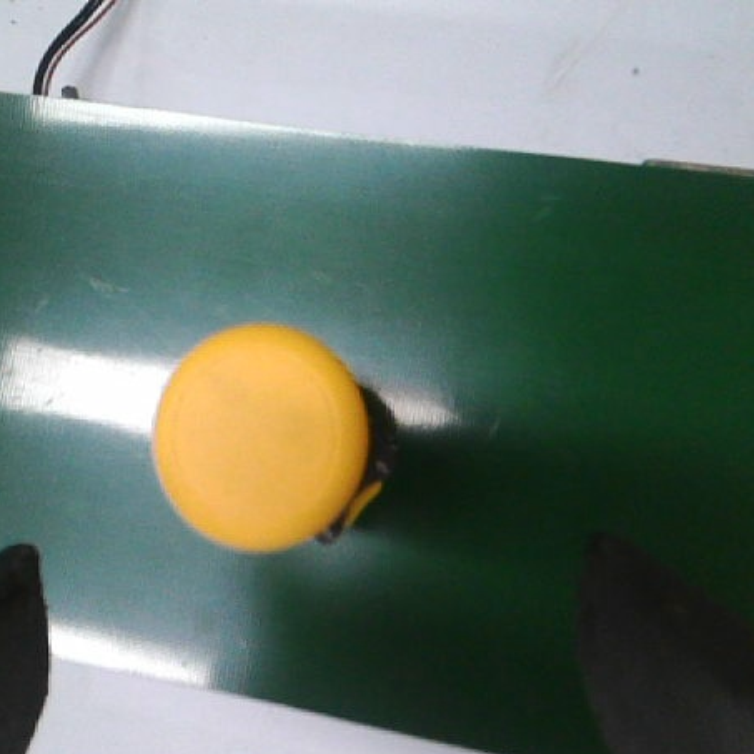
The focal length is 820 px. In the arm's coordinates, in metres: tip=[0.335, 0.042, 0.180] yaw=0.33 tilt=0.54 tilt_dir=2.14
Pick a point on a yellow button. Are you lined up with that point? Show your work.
Yellow button: at (260, 440)
Where the gripper would land: (380, 564)
Offset right in the picture ≈ -0.010 m
Offset up in the picture ≈ 0.023 m
Picture right, in the arm's axes = (cos(yaw), sin(yaw)) = (cos(0.33), sin(0.33)) = (0.946, 0.324)
Picture up, in the arm's axes = (-sin(yaw), cos(yaw)) = (-0.324, 0.946)
Move = offset right * picture right + offset up * picture up = -0.010 * (0.946, 0.324) + 0.023 * (-0.324, 0.946) = (-0.017, 0.019) m
Target = tip + move = (0.335, 0.042) + (-0.017, 0.019) = (0.318, 0.061) m
Length of the move = sqrt((-0.017)^2 + 0.019^2) = 0.025 m
Lined up (within 0.02 m)? 0.025 >= 0.02, so no
